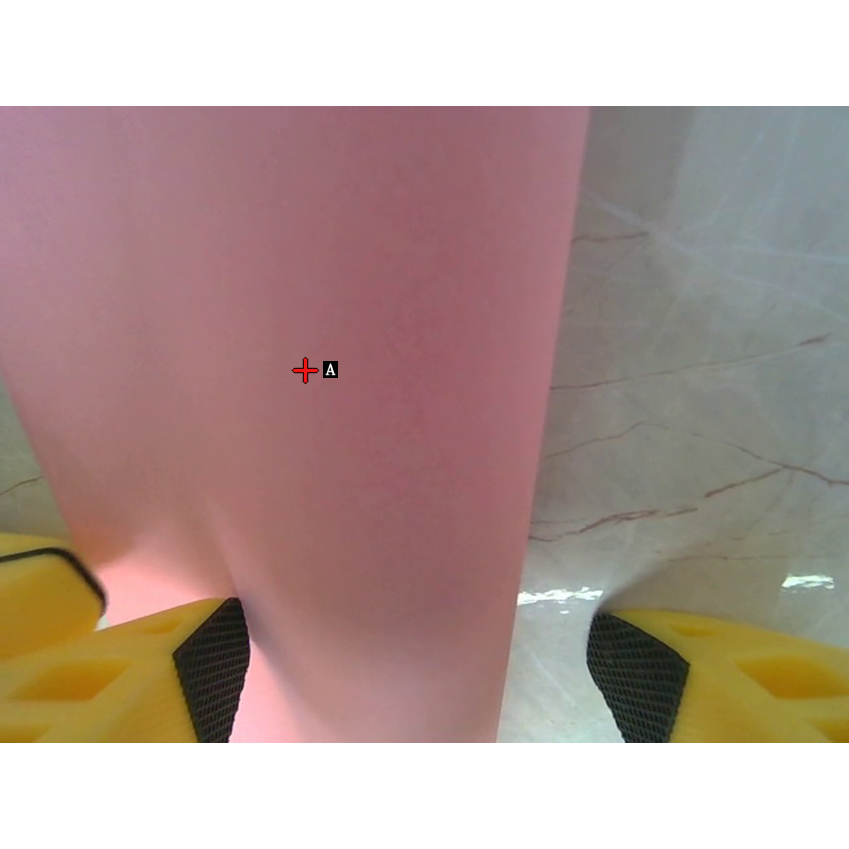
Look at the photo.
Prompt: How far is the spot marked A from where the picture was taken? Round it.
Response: roughly 7 centimeters

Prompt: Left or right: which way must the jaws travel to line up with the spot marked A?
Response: left

